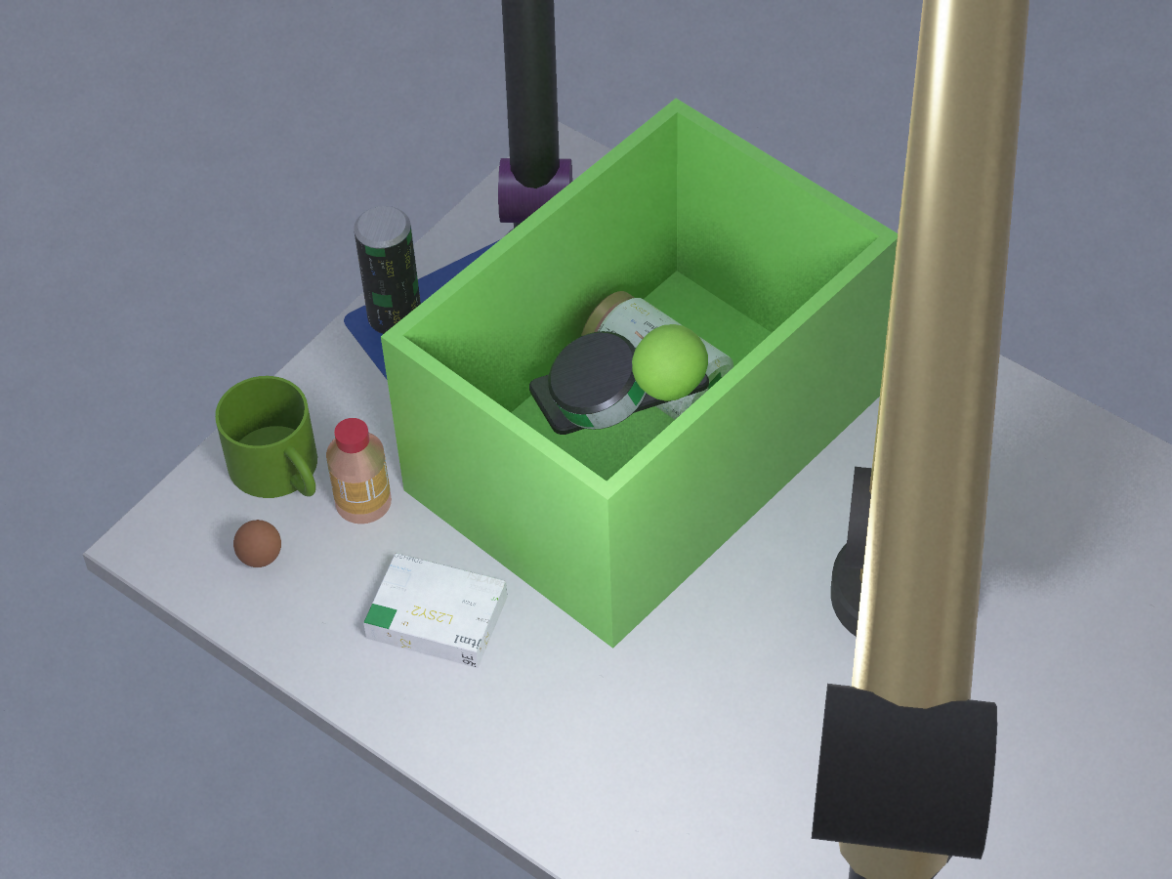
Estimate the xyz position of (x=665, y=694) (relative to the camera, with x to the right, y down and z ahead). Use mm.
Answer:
(69, 220, 2041)

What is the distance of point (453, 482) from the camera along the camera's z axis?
82.37 inches

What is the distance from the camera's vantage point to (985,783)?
127.8cm

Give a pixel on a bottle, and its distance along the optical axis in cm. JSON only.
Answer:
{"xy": [358, 473], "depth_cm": 210.3}

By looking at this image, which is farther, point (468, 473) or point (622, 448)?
point (622, 448)

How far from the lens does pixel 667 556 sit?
2.053 meters

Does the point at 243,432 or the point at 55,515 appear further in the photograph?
the point at 55,515

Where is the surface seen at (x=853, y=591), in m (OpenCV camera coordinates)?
(0.232, 0.132, 2.059)

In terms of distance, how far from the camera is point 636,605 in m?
2.059

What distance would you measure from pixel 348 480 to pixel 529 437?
24.1 centimetres

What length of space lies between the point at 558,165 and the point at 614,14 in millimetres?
1383

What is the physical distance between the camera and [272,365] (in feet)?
10.333

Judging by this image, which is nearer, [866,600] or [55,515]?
[866,600]

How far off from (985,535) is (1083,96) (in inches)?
57.18

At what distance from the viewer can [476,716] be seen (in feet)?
6.671

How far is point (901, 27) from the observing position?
11.527 ft

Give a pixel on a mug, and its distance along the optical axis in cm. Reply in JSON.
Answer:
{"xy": [268, 438], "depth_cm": 222.0}

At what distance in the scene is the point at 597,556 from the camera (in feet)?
6.486

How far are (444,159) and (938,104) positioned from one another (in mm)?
1971
